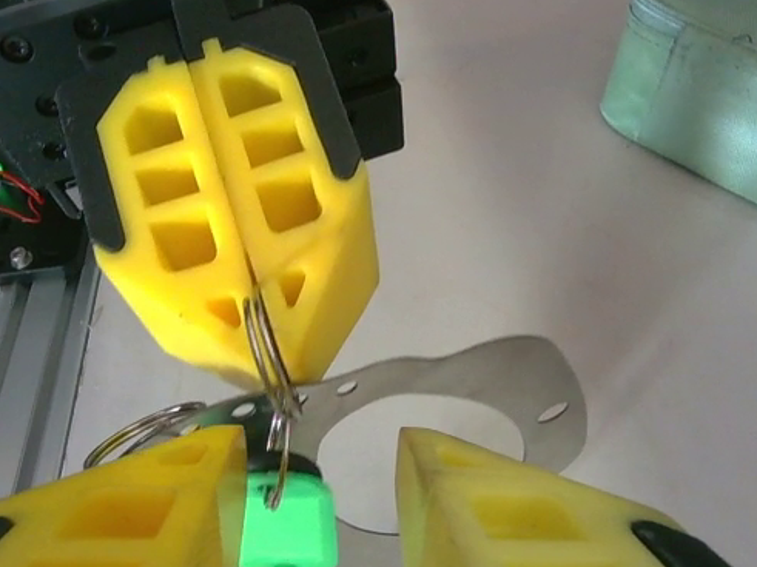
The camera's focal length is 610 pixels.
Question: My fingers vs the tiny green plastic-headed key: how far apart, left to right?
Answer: It's 6 mm to the left.

